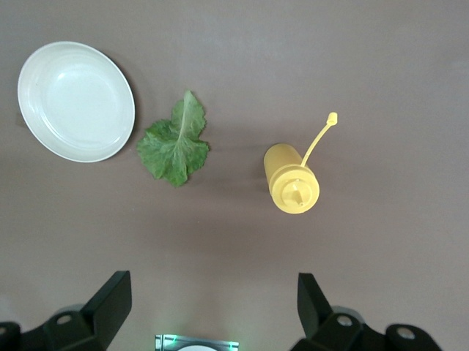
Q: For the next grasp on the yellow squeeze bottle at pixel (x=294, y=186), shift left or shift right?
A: From what I can see, right.
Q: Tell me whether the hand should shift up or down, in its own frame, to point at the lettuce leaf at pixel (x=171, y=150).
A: To aim directly at the lettuce leaf at pixel (x=171, y=150), the end effector must shift, in its own frame, up.
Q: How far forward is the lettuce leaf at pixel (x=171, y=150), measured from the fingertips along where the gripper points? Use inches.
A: Estimated 13.9 inches.
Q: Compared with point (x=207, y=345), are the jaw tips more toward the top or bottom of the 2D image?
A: The jaw tips are nearer the top of the 2D image than point (x=207, y=345).
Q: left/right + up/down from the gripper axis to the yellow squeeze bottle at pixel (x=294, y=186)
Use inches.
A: It's 3.4 inches right and 1.0 inches up in the gripper's frame.
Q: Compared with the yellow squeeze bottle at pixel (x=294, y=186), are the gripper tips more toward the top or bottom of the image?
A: The gripper tips are closer to the bottom edge than the yellow squeeze bottle at pixel (x=294, y=186).
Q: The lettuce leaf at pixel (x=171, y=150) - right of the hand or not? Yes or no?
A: No
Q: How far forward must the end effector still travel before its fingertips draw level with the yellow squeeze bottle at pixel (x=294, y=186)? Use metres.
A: About 0.196 metres, forward only.
